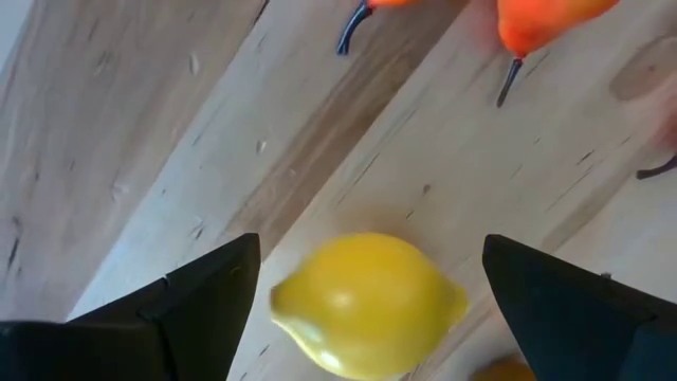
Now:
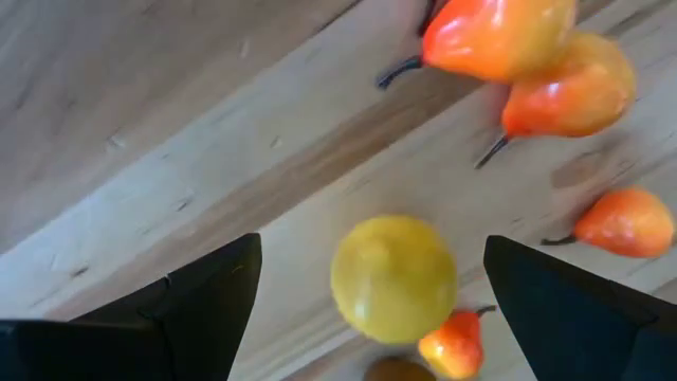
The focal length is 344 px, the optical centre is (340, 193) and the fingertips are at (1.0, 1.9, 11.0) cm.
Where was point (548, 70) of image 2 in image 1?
out of view
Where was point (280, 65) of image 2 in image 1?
[234, 64]
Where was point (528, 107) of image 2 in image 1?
[523, 7]
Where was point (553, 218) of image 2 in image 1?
[642, 140]
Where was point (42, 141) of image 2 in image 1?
[62, 206]
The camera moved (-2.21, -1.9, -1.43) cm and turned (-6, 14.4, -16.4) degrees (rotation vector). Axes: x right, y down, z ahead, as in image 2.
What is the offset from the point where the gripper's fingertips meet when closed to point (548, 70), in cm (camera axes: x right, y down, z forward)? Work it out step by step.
In image 1: out of view, so can't triangulate
Estimated depth: about 9.7 cm
Right of the camera = (x - centre x) * depth / focal length = (548 - 340) * 9.7 / 344 = 5.9 cm
Down from the camera = (y - centre y) * depth / focal length = (70 - 193) * 9.7 / 344 = -3.5 cm
Offset = (right, down, depth) - fingertips = (5.9, -3.5, 9.7) - (1.0, 1.9, 11.0) = (4.9, -5.4, -1.3) cm
Between the fingers? no
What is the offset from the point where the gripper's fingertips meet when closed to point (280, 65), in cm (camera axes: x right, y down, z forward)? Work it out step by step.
In image 1: (234, 64)
Lens distortion: small
Without the rotation = (234, 64) rotated by (6, -14.4, 16.4) degrees = (177, -38)
Parallax in x = 177 - 280 = -103 px
Pixels from centre = 177 - 340 = -163 px
Depth = (focal length * move right - pixels from centre * move ahead) / parallax = (344 * (-2.21) - (-163) * (-1.43)) / (-103) = (-760.24 - 233.09) / (-103) = -993.33 / (-103) = 9.6 cm
Right of the camera = (x - centre x) * depth / focal length = (280 - 340) * 9.6 / 344 = -1.7 cm
Down from the camera = (y - centre y) * depth / focal length = (65 - 193) * 9.6 / 344 = -3.6 cm
Offset = (right, down, depth) - fingertips = (-1.7, -3.6, 9.6) - (1.0, 1.9, 11.0) = (-2.7, -5.5, -1.4) cm
Between the fingers? no
